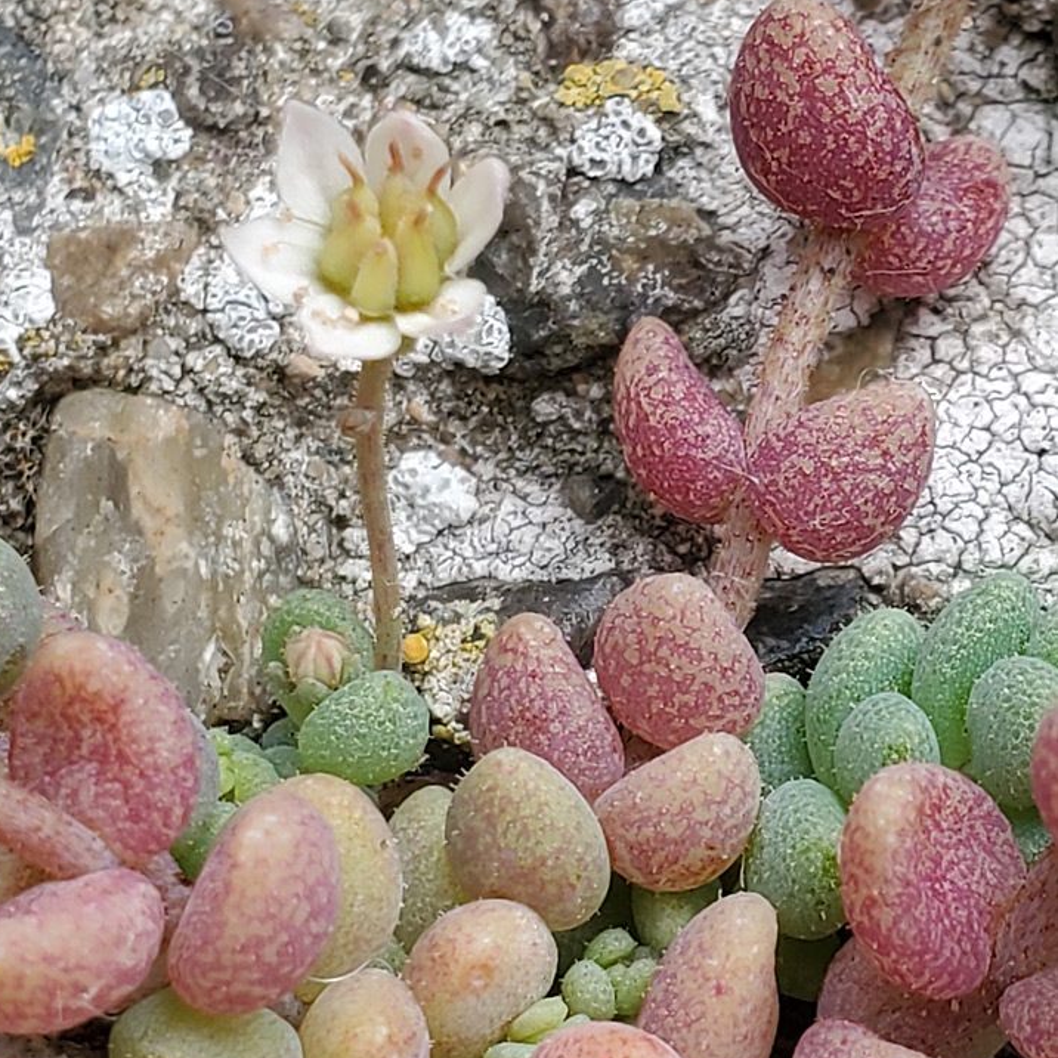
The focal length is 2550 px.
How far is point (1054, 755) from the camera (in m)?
0.068
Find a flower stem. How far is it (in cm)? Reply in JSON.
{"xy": [376, 506], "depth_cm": 8.1}
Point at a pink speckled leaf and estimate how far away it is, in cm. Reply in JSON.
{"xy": [105, 742], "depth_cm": 7.0}
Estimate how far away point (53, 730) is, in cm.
7.0
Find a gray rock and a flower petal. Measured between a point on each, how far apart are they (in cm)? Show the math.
Gray rock: pixel (163, 543), depth ≈ 8.8 cm
Flower petal: pixel (314, 161), depth ≈ 7.8 cm
Difference across the image ≈ 1.2 cm
Depth difference = 8.8 - 7.8 = 1.0 cm
Straight-line distance = sqrt(difference across the image^2 + depth difference^2) = sqrt(1.2^2 + 1.0^2) = 1.6 cm
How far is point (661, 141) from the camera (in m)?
0.091
